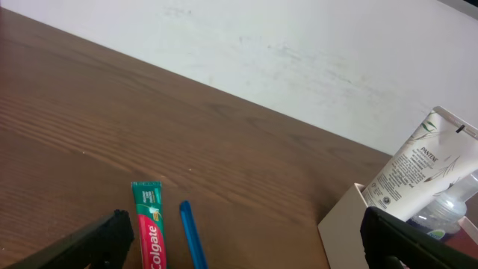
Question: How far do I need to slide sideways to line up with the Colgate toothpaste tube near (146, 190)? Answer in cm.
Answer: Left: 11.0 cm.

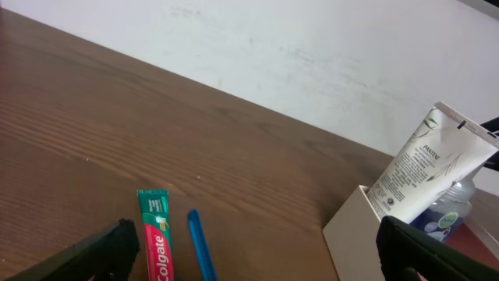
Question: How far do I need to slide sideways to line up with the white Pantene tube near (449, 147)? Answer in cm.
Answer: Right: 19.2 cm.

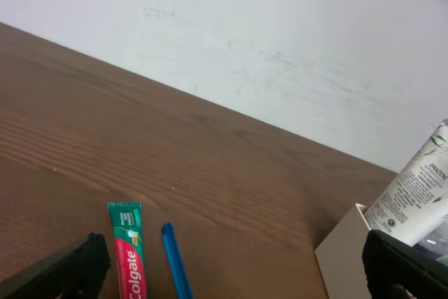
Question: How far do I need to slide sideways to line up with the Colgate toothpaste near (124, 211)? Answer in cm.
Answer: Left: 10.8 cm.

